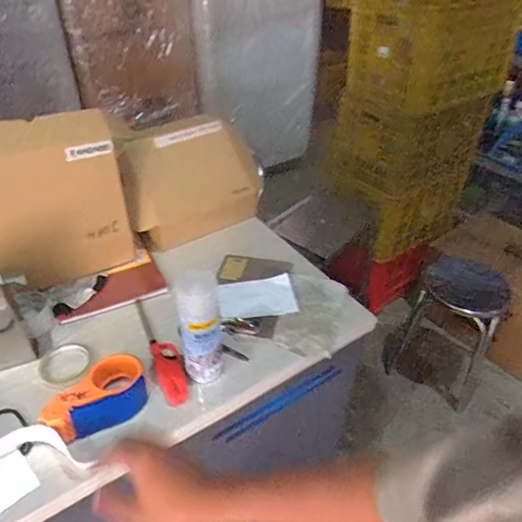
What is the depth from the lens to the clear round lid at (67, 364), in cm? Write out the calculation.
Edge pixels: (40, 377), (89, 351)
Actual size parallel to the image plane ≈ 9.9 cm
Size in pixels = √((89 - 40)² + (377 - 351)²) = 55 px
Focal length ≈ 450 px
Distance from the camera = focal length × actual size / size in pixels = 450 × 9.9 / 55 = 81.0 cm
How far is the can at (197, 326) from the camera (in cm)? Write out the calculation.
Edge pixels: (192, 269), (210, 382)
Actual size parallel to the image plane ≈ 18.6 cm
Size in pixels = √((210 - 192)² + (382 - 269)²) = 114 px
Distance from the camera = focal length × actual size / size in pixels = 450 × 18.6 / 114 = 73.4 cm
